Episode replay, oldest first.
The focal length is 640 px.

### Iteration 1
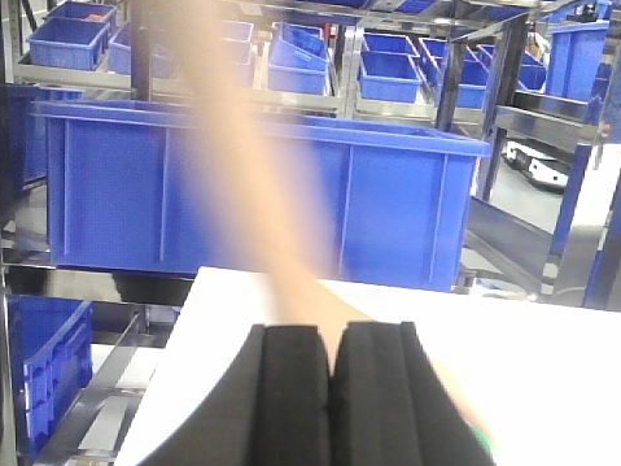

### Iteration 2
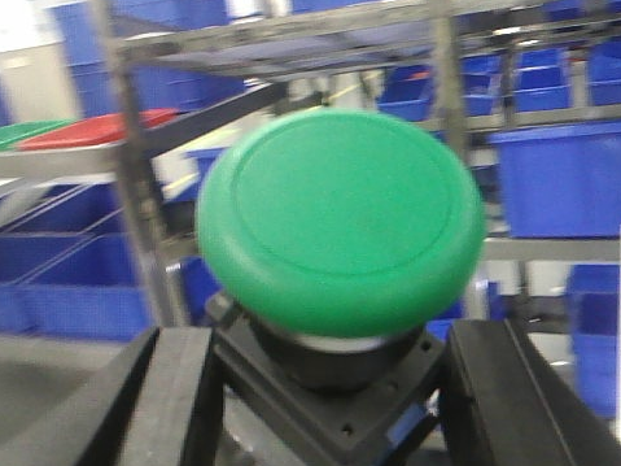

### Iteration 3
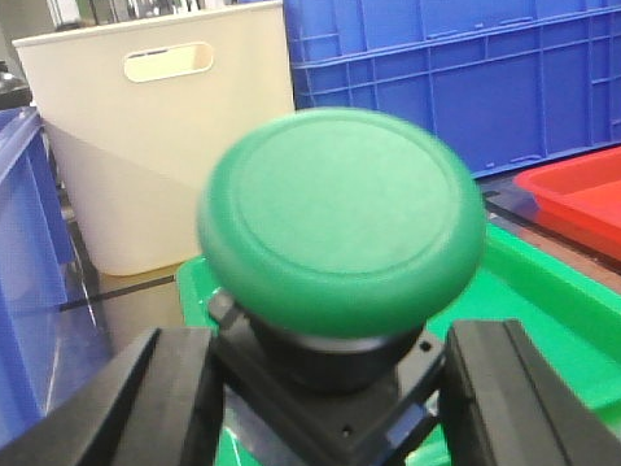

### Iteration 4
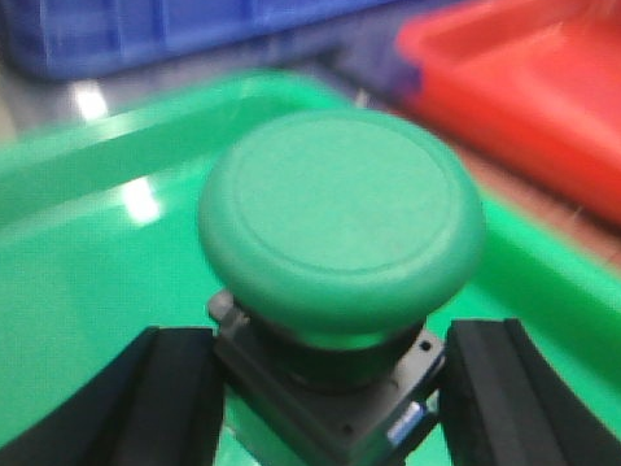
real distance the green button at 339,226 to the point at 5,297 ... 20.5 cm.
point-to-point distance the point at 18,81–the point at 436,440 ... 29.5 cm.
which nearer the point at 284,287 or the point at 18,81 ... The point at 284,287.
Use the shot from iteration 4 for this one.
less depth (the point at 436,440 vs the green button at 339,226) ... The green button at 339,226.
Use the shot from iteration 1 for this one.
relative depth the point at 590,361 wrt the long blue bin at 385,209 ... -14.8 cm.
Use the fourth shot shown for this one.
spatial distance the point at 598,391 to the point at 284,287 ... 18.3 cm.
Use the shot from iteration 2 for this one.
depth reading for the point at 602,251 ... 100.9 cm.
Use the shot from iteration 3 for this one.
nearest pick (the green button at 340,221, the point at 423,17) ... The green button at 340,221.
